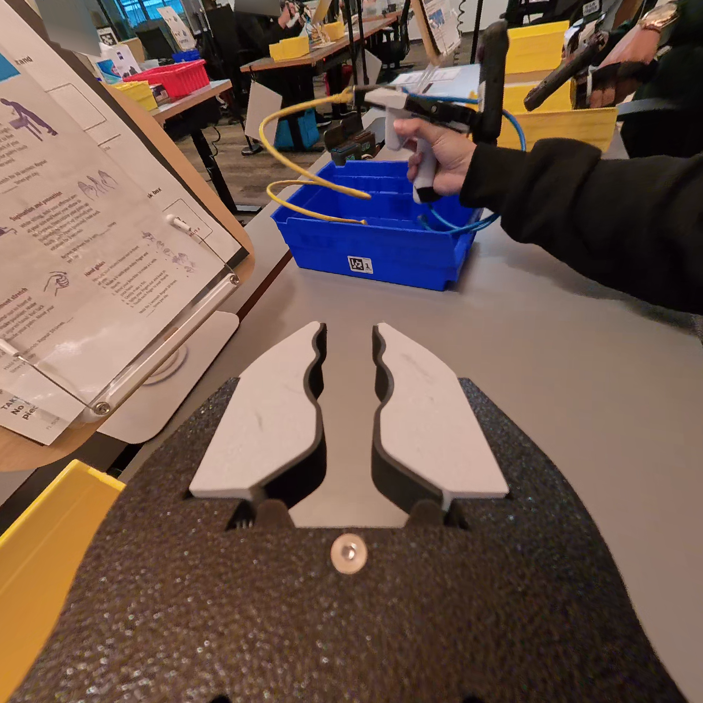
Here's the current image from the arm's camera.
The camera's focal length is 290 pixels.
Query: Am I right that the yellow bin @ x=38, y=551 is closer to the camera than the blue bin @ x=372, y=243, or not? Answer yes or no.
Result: yes
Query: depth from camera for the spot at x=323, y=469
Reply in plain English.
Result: 7.8 cm from the camera.
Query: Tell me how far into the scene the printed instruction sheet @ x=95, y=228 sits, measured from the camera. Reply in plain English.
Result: That's 28.4 cm.
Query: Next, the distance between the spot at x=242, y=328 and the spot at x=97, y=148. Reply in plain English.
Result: Approximately 25.1 cm.
